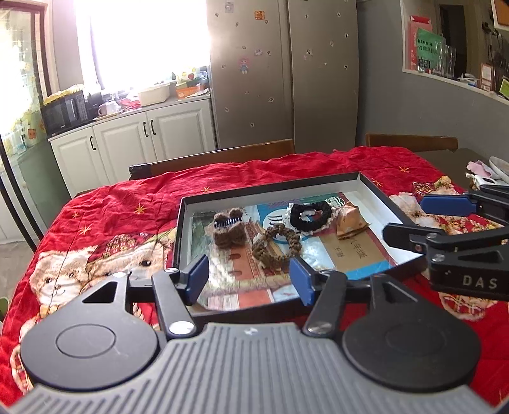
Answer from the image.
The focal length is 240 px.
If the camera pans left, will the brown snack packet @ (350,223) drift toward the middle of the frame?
No.
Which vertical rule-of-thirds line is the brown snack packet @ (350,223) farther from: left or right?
Left.
